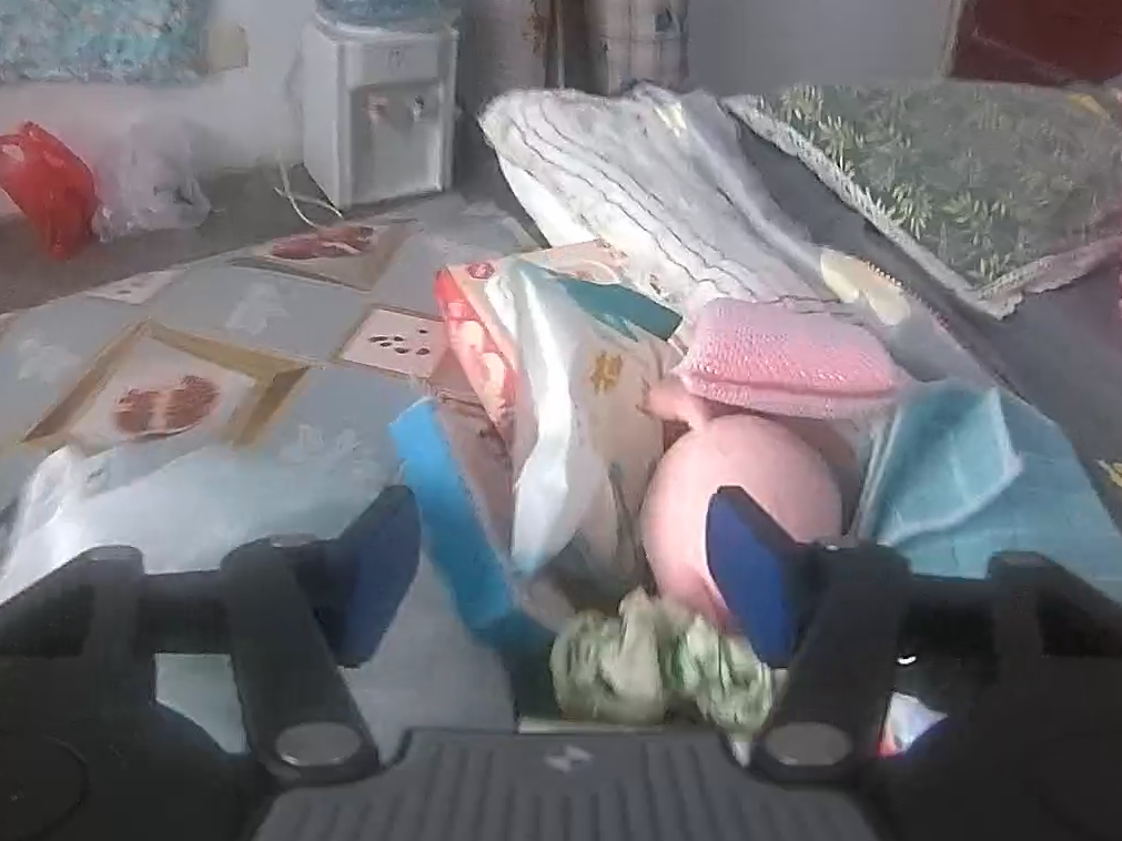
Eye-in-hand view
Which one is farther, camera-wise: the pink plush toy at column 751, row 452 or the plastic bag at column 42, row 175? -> The plastic bag.
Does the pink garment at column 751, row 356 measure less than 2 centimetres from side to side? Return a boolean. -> False
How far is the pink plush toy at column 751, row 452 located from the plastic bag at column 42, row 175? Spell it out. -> One hundred fifty-six centimetres.
